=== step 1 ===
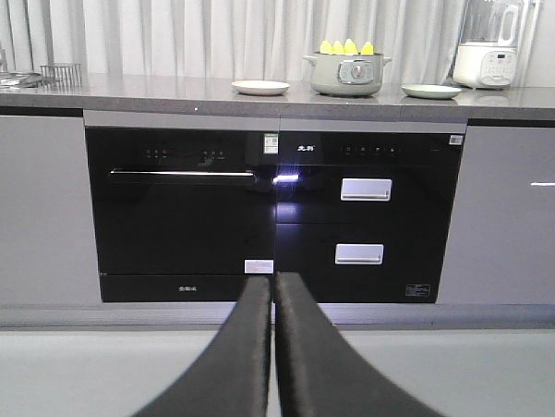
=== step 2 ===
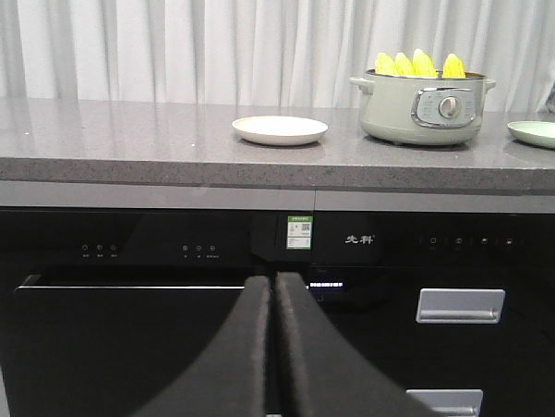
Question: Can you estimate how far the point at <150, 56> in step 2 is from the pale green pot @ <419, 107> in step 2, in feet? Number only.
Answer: 3

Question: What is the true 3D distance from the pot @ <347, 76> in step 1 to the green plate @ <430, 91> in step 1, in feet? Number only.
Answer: 1

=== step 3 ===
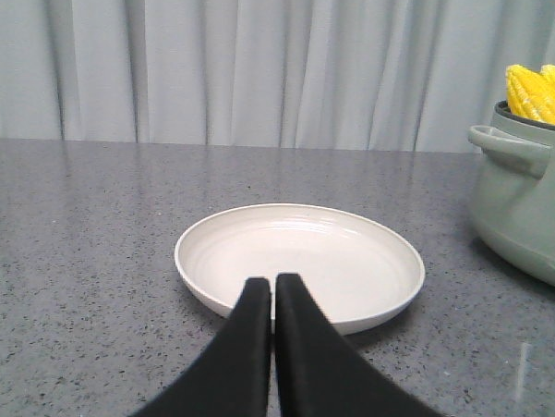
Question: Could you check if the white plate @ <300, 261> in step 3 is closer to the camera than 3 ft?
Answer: Yes

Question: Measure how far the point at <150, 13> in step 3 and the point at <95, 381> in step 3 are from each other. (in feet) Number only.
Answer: 2

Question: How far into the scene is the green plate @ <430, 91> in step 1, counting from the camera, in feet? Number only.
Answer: 5

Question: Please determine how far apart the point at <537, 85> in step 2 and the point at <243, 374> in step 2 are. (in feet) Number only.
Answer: 5

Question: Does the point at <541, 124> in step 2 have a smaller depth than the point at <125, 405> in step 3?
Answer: No

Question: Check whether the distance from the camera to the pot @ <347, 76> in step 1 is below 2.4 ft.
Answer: No

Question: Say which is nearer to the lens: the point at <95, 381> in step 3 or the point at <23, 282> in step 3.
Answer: point at <95, 381> in step 3

